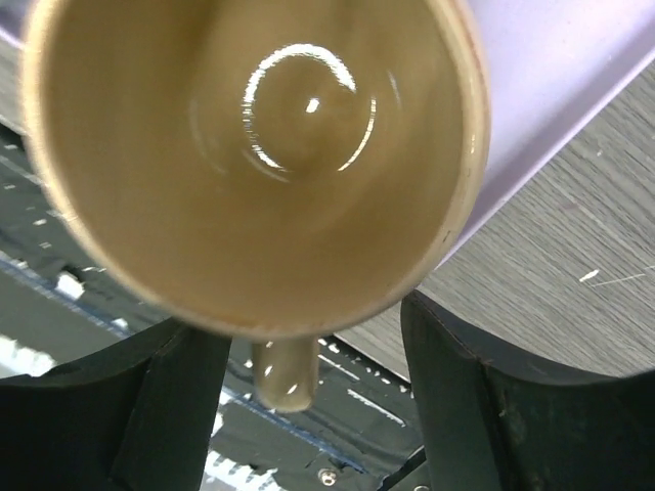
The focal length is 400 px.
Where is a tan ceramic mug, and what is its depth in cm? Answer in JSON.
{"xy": [264, 163], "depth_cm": 14.7}
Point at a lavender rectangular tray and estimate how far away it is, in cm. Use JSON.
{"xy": [560, 55], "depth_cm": 14.0}
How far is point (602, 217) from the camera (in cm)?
16.4
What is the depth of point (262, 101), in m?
0.140
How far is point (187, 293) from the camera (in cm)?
9.6
